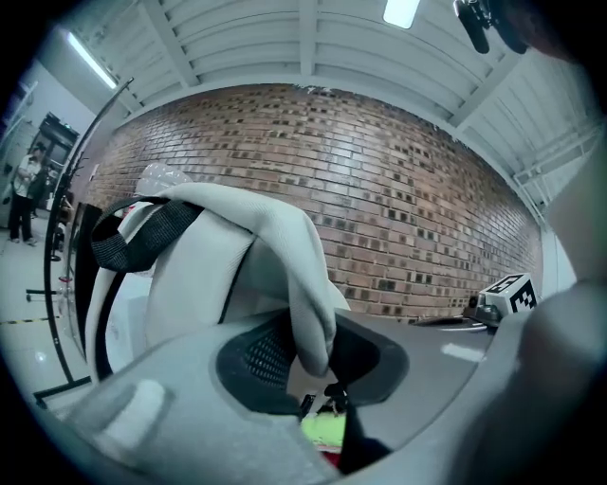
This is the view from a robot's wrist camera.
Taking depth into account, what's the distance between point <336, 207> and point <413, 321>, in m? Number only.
0.728
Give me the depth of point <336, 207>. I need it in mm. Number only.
670
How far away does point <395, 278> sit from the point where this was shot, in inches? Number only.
24.4
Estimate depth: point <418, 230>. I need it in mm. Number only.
657
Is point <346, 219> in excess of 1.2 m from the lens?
no
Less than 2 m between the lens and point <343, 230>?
yes
